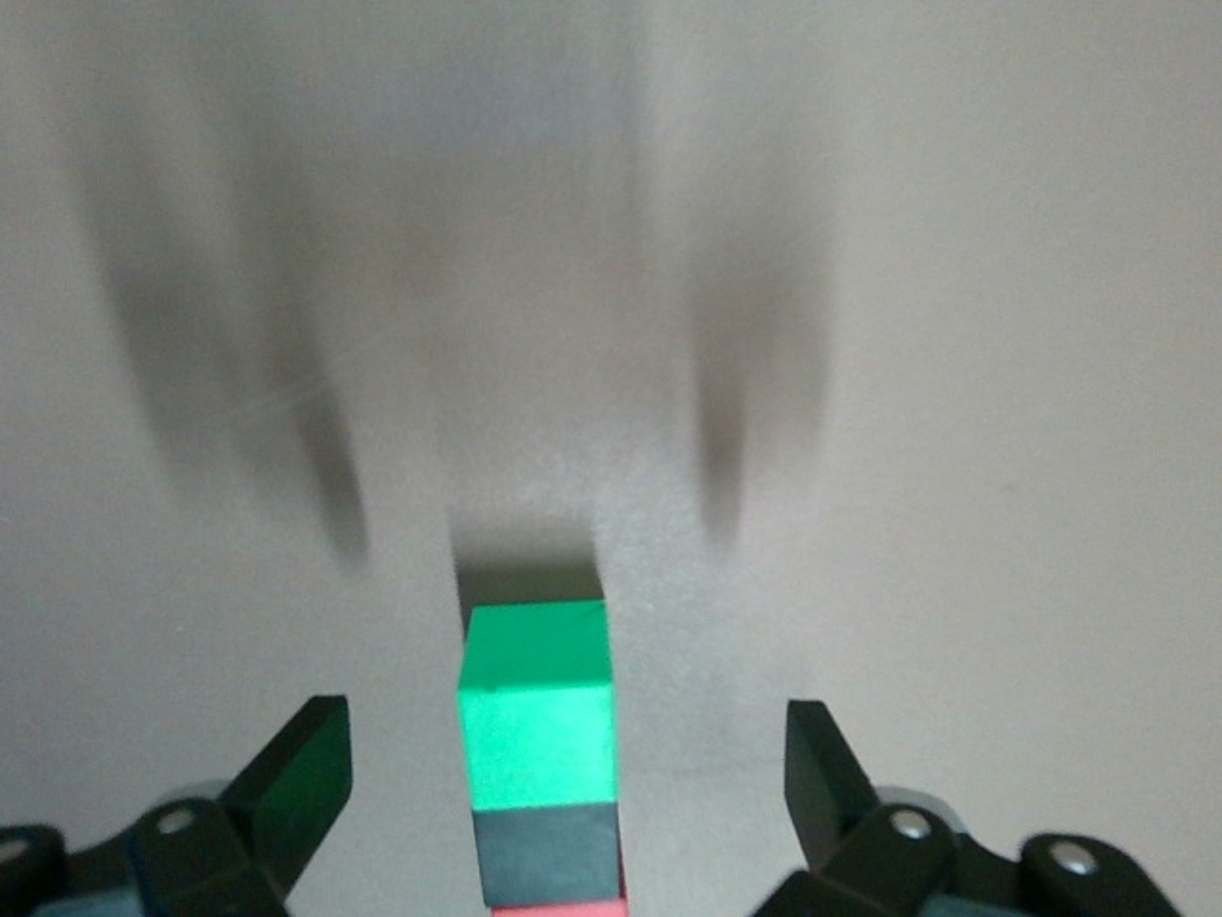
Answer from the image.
Please, the length of the green cube located at (x=537, y=688)?
Answer: Looks like 1.8 inches.
Ignore everything else; how wide is the green cube located at (x=537, y=688)?
Answer: Around 1.3 inches, I'd say.
